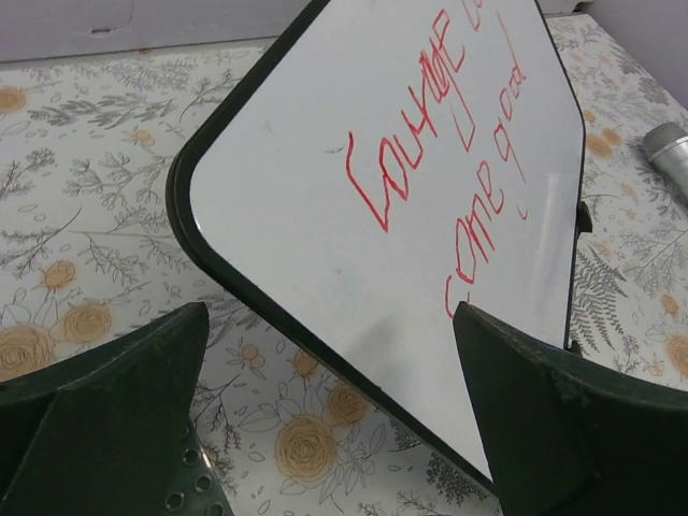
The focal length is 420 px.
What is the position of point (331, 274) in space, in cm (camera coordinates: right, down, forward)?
(-0.1, 0.5, 15.5)

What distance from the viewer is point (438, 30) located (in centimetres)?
24.1

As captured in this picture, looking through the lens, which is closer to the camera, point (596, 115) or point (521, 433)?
point (521, 433)

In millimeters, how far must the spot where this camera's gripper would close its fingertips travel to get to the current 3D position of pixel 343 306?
9

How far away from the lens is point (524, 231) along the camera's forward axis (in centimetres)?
29.1

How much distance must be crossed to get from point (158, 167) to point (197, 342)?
0.786 ft

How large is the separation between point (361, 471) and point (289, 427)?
0.176 ft

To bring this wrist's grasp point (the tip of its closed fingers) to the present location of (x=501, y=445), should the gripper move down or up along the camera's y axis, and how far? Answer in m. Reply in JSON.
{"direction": "down", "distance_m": 0.030}

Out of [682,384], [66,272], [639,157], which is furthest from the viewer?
[639,157]

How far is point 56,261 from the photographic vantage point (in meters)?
0.28

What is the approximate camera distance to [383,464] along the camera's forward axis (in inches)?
10.69

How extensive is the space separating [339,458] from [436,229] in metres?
0.16

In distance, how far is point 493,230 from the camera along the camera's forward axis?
10.12 inches

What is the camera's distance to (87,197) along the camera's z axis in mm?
306

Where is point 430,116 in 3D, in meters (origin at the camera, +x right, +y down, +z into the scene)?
(0.050, -0.076, 0.221)

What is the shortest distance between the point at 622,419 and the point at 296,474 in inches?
9.06

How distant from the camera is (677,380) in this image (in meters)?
0.37

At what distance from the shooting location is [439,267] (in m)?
0.21

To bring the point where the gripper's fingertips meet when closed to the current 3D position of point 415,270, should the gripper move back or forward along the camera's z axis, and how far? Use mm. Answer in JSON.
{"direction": "forward", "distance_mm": 43}

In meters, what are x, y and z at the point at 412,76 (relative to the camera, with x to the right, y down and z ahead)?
(0.039, -0.094, 0.213)

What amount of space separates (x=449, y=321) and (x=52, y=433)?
0.17 m

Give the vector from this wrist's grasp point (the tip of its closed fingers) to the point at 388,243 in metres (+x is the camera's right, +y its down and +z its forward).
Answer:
(0.024, -0.026, 0.032)

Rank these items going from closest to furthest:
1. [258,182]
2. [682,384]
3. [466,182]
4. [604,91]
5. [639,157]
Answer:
[258,182] → [466,182] → [682,384] → [639,157] → [604,91]

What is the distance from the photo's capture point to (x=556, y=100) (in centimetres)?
39.6

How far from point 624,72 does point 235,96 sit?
718 mm

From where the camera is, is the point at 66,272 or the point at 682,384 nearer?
the point at 66,272
